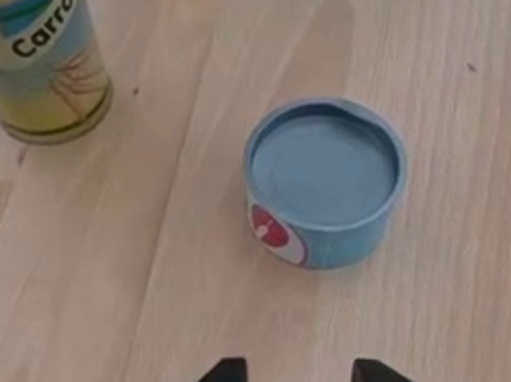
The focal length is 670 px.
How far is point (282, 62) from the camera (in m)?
0.331
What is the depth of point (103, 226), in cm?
34.5
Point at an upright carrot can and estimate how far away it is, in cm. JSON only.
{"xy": [15, 29], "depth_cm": 29.8}
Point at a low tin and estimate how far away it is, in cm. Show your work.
Pixel: (327, 177)
Edge pixels: (326, 99), (326, 268)
Size in the image = 268 - 99 = 169 px
Real size ≈ 7.1 cm
Depth = focal length · real size / size in the image = 670 · 7.1 / 169 = 28.1 cm
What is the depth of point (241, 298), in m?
0.278
